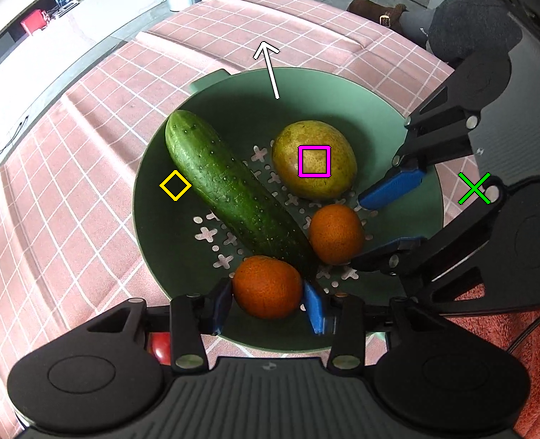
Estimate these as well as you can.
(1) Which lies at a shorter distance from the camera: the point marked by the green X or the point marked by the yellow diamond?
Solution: point marked by the yellow diamond
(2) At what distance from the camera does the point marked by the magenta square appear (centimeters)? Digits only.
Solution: 18
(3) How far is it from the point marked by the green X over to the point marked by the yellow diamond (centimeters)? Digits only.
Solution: 31
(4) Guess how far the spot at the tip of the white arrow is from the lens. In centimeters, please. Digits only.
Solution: 32
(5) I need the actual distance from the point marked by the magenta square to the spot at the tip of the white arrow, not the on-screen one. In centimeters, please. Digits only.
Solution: 25
